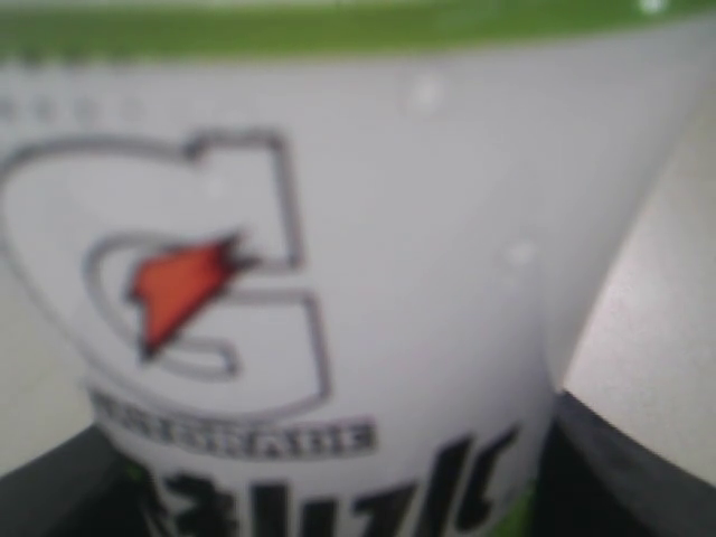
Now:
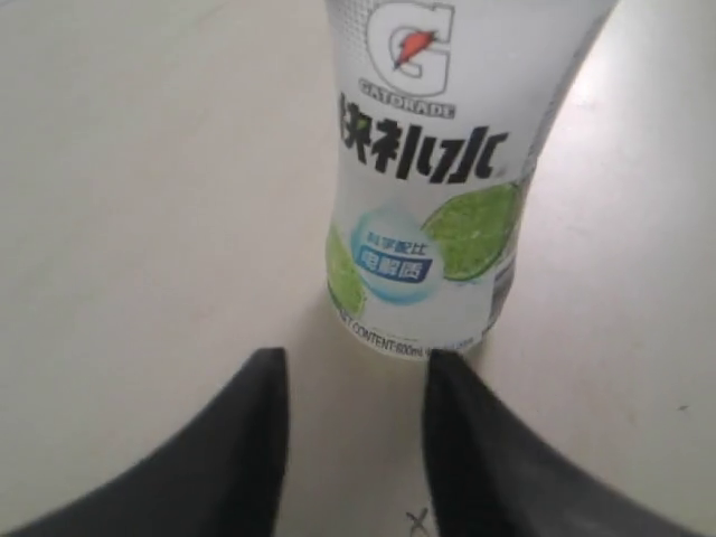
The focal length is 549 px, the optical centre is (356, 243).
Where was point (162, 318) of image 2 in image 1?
out of view
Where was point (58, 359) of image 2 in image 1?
out of view
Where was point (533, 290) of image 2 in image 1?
out of view
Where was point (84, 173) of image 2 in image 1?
out of view
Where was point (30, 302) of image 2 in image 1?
out of view
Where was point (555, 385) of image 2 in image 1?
out of view
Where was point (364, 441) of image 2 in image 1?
out of view
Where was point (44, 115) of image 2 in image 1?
out of view
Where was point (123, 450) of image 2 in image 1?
out of view
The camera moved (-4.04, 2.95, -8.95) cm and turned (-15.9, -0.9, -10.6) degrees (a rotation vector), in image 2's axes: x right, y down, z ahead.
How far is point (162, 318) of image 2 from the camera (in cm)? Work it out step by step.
Same point in image 1: out of view, so can't triangulate
Depth ≈ 23.4 cm
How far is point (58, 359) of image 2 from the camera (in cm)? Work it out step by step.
Same point in image 1: out of view, so can't triangulate
Depth ≈ 22.0 cm
